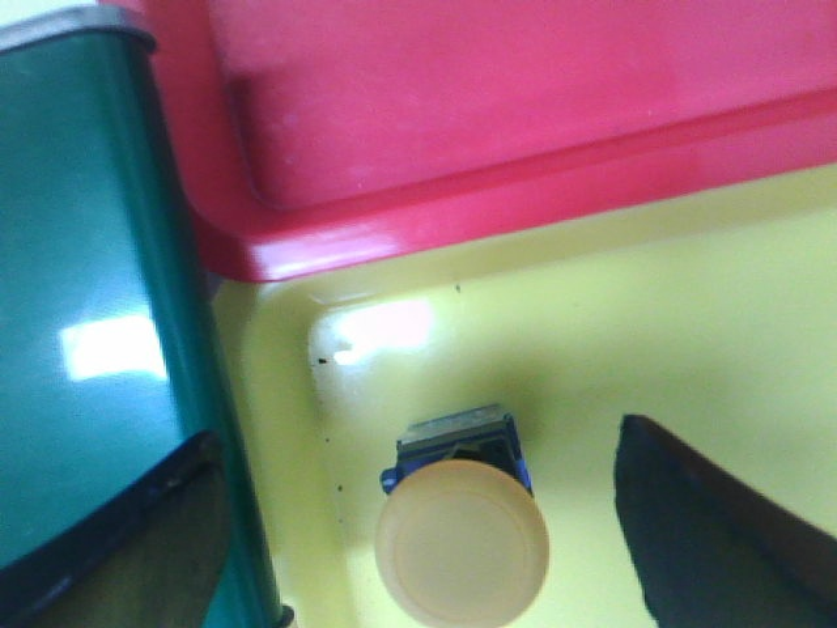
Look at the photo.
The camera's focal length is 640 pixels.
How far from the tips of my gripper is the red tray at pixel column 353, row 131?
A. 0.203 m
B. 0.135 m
B.

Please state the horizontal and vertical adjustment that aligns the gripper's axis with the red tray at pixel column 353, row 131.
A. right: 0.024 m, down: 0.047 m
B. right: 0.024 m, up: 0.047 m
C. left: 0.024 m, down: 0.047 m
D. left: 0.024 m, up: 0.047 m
D.

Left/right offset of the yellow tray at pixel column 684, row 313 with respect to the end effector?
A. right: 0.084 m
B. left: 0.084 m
A.

